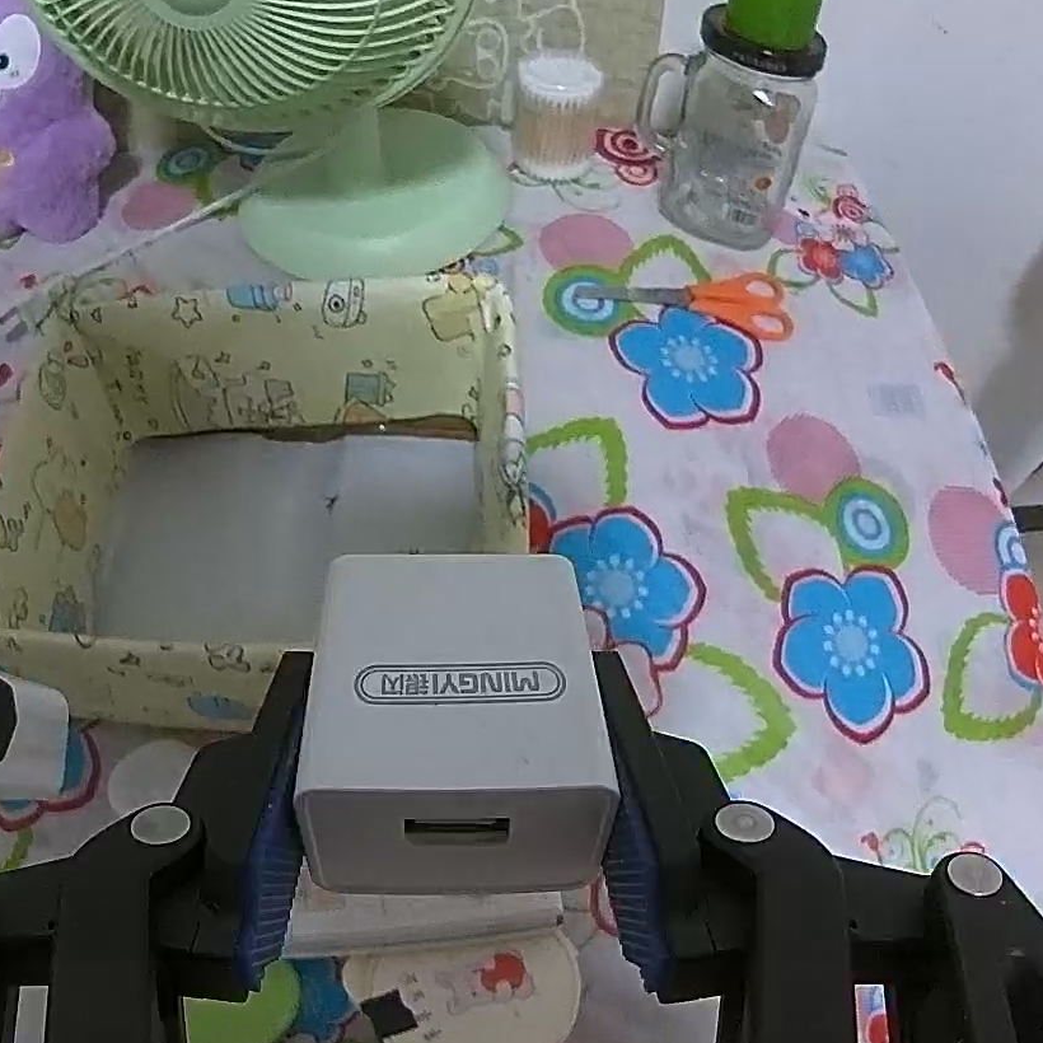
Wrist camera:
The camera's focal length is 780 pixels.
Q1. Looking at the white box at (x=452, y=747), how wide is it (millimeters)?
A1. 37 millimeters.

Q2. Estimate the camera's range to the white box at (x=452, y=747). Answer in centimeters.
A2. 9.0 centimeters.

